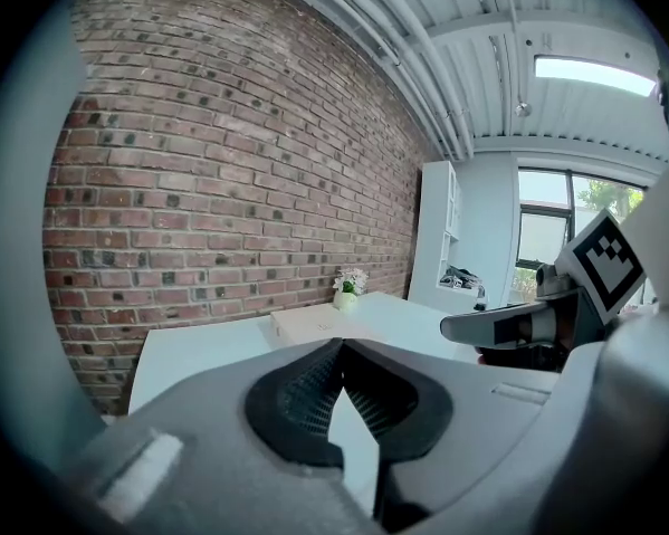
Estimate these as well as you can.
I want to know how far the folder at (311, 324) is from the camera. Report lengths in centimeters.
50.9 centimeters or so.
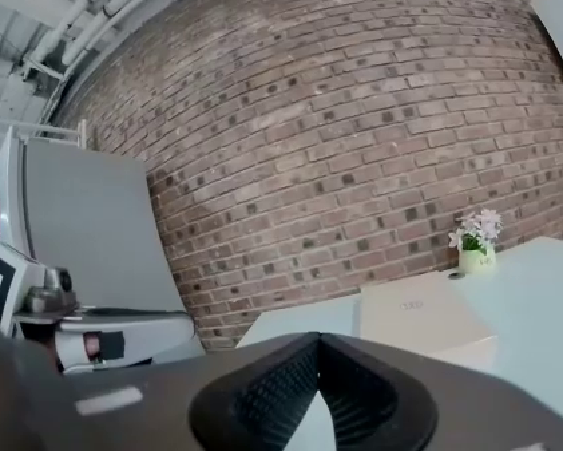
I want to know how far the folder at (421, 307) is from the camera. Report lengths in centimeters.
34.4 centimeters or so.
